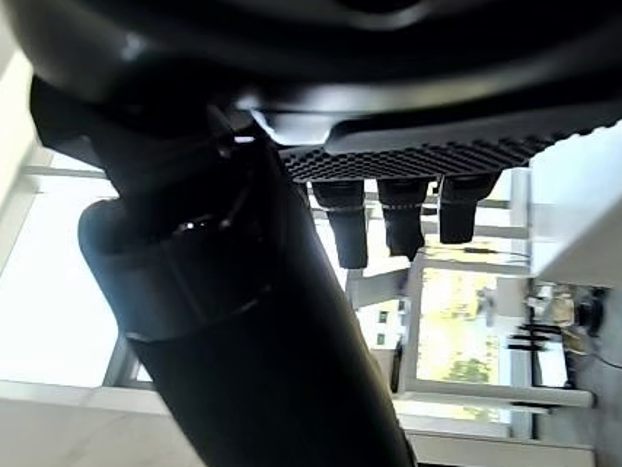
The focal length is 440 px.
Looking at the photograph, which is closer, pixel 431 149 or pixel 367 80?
pixel 367 80

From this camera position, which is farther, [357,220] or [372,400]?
[357,220]

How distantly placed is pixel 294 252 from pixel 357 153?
2.6cm

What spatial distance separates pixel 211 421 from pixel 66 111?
0.05 m

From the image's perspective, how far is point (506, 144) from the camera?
0.07 metres

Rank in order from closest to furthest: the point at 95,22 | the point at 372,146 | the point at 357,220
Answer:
1. the point at 95,22
2. the point at 372,146
3. the point at 357,220

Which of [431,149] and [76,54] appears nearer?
[76,54]

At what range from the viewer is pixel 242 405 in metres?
0.07

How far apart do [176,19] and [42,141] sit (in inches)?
1.04

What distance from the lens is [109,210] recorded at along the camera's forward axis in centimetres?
6.4

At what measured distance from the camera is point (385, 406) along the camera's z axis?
79 millimetres

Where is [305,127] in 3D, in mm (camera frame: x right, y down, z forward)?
(-1, -15, 66)

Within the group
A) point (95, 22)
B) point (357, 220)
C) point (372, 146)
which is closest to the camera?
point (95, 22)

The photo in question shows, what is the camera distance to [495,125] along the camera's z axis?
0.06 metres

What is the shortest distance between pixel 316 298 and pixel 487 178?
73 millimetres

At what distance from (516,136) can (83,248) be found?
0.213 feet

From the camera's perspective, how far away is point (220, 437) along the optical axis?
6.9 centimetres

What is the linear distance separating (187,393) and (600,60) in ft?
0.23

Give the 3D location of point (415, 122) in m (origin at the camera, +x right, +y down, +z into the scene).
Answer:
(0.015, -0.015, 0.063)

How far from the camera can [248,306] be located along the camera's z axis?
63 millimetres

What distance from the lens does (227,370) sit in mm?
65

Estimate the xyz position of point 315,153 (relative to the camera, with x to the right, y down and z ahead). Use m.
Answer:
(0.001, -0.014, 0.082)

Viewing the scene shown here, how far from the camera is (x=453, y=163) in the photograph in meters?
0.09
